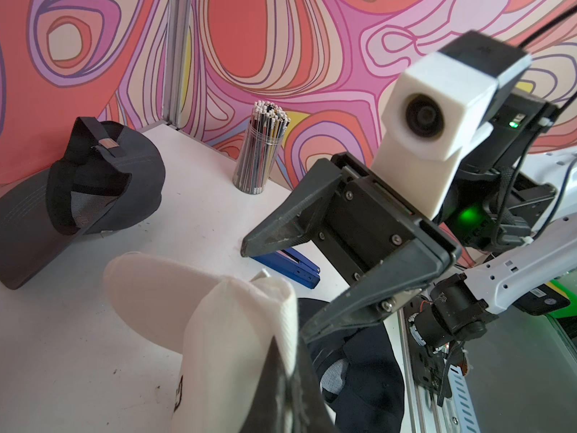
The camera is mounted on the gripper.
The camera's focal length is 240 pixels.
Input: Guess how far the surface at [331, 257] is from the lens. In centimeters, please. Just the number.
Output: 18.9
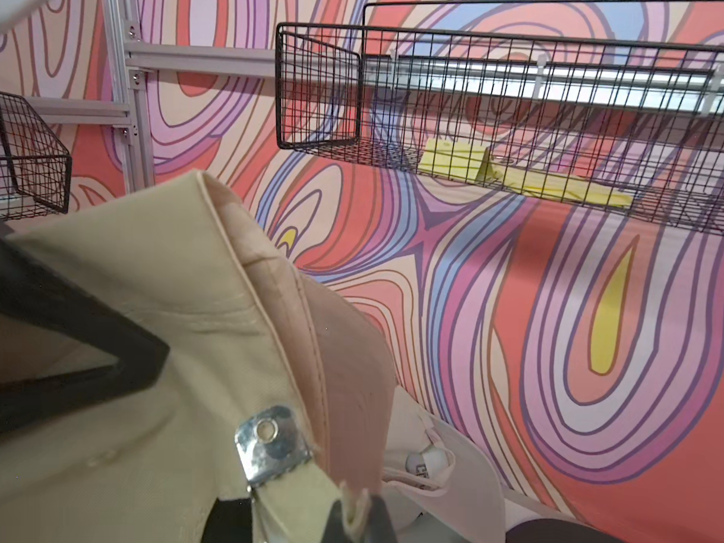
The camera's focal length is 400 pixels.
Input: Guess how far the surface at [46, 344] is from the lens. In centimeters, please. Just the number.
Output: 12.5
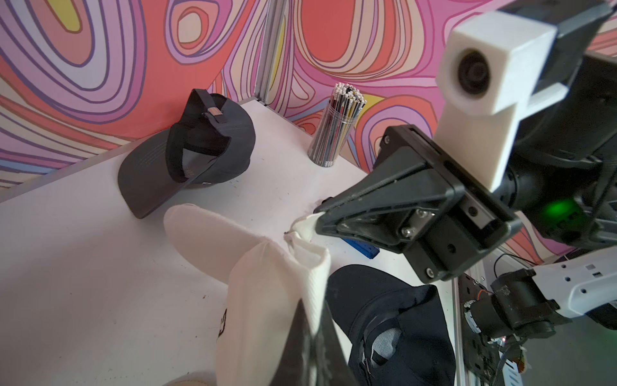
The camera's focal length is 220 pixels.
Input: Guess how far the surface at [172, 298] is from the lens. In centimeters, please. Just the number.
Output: 29.5
